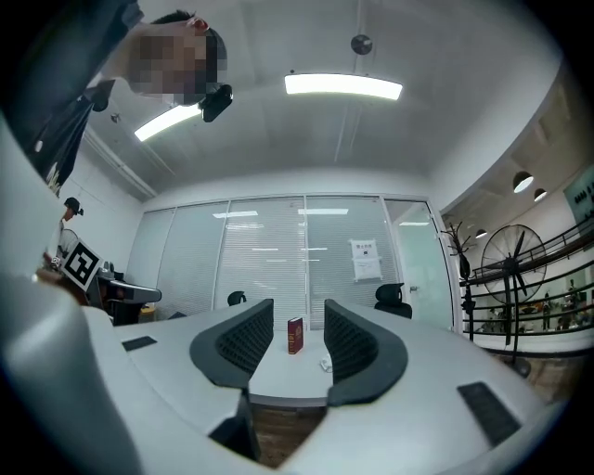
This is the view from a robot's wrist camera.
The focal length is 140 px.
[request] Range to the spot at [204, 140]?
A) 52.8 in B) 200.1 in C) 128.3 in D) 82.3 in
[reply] D
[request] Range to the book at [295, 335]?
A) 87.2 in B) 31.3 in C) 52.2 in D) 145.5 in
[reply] B
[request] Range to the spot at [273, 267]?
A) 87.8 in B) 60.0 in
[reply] B
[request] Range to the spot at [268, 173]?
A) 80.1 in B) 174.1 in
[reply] A
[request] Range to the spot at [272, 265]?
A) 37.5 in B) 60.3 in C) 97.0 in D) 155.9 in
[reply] B
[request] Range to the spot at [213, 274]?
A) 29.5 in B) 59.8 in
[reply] B
